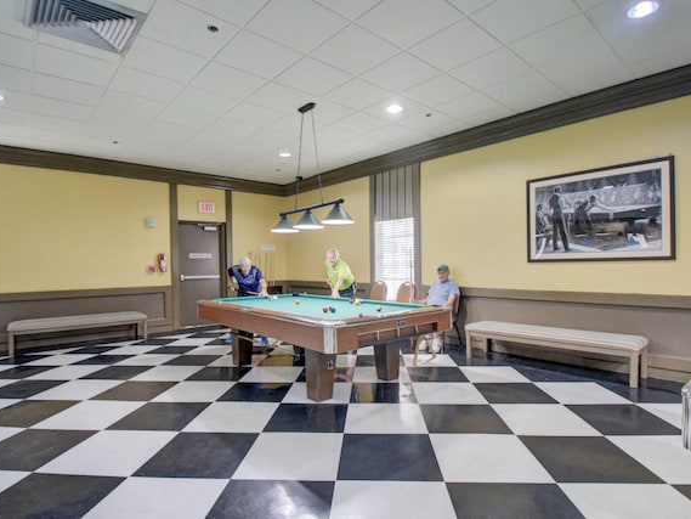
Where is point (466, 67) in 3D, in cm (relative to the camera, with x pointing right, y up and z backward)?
(107, 170, -332)

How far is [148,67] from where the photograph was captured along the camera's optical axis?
3250 millimetres

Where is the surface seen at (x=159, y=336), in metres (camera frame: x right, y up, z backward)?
(-3.07, -1.27, -6.29)

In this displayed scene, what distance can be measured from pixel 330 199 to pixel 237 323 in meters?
3.85

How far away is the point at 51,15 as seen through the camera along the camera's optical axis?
257cm

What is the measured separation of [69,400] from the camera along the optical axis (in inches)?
132

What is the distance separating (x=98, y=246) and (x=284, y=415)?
15.9 ft

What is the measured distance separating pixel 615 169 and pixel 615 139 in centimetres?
32

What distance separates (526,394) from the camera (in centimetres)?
331

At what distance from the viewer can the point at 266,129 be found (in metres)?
4.78

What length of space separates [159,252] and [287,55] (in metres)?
4.73

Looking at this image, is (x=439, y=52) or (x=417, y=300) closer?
(x=439, y=52)

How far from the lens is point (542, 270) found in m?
4.36

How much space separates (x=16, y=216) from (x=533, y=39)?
668cm

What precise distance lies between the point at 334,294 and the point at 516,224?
8.24 feet

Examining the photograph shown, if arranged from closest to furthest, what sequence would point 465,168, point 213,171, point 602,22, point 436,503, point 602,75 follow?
point 436,503
point 602,22
point 602,75
point 465,168
point 213,171

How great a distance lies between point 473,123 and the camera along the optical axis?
15.4ft

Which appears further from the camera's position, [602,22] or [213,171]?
[213,171]

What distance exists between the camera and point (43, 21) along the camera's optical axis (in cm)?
262

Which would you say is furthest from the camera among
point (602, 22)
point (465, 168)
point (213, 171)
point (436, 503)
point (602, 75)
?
point (213, 171)

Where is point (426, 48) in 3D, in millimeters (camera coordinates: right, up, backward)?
(651, 1690, -3008)

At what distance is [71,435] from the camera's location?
8.83 ft

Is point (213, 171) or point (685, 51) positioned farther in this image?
point (213, 171)
